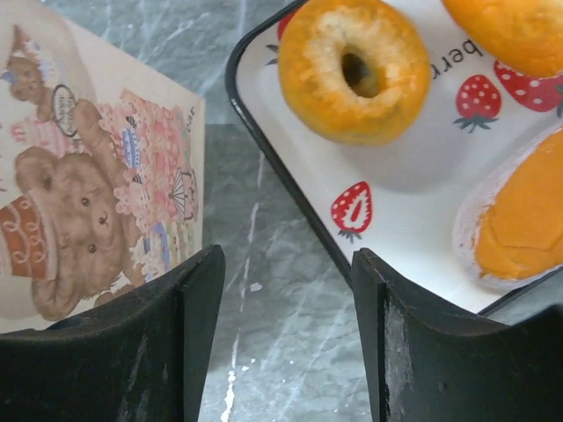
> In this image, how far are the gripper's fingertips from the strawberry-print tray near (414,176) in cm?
That's about 16.2 cm.
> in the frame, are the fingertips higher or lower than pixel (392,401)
The fingertips are higher in the frame.
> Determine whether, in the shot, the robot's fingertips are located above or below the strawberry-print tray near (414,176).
In the shot, the robot's fingertips are below the strawberry-print tray near (414,176).
